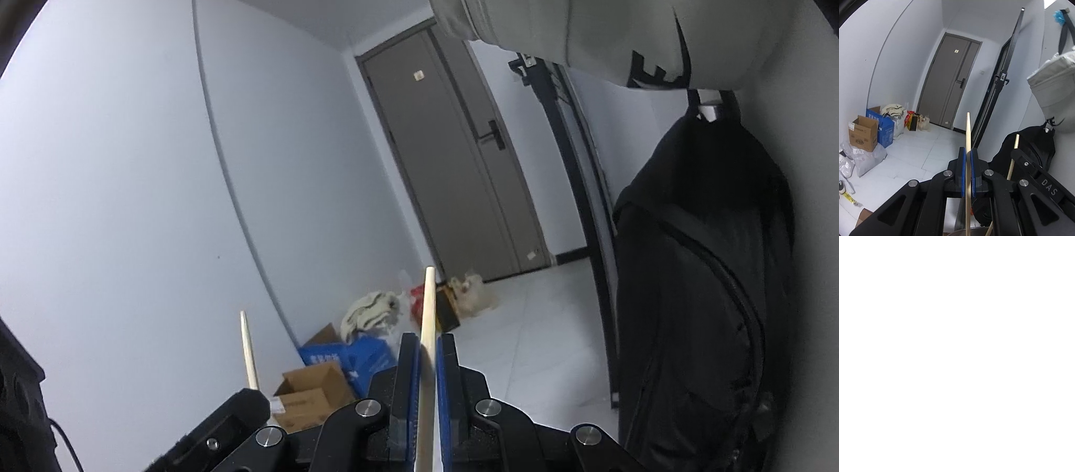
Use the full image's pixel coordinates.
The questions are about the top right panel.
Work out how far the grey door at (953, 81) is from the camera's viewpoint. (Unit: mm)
The camera sees the grey door at (953, 81) at a depth of 2160 millimeters.

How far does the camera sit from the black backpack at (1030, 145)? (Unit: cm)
The estimated depth of the black backpack at (1030, 145) from the camera is 27.7 centimeters.

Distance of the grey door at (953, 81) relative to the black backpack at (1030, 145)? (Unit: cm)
A straight line from the black backpack at (1030, 145) to the grey door at (953, 81) would be 207.0 centimeters long.

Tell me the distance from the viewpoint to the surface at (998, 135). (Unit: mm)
The z-distance from the camera to the surface at (998, 135) is 848 millimeters.

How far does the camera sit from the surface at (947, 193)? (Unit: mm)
Relative to the camera, the surface at (947, 193) sits at a depth of 64 millimeters.

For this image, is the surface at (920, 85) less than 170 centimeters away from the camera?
No

